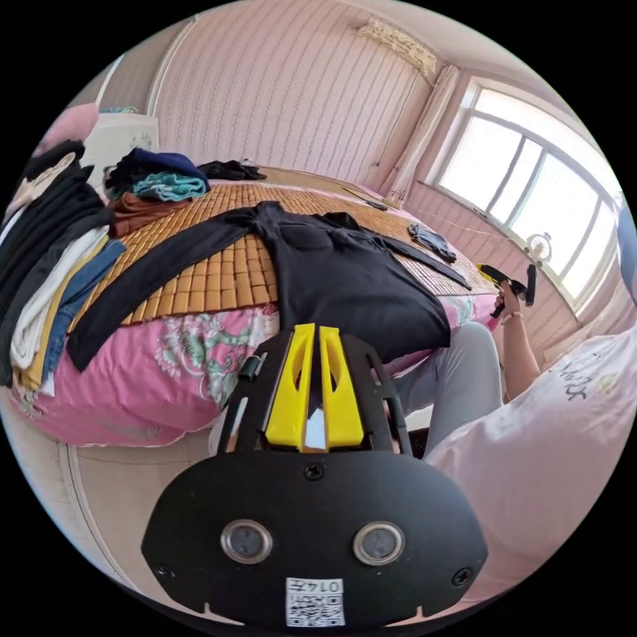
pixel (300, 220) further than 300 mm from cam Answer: yes
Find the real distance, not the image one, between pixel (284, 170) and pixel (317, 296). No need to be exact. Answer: 1996 mm
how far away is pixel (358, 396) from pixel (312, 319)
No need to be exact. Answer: 236 mm
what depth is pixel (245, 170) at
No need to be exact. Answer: 882 mm
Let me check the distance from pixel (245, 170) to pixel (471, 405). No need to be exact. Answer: 1549 mm
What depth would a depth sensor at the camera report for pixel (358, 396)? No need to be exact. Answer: 75 mm
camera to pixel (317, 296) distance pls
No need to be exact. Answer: 337 mm
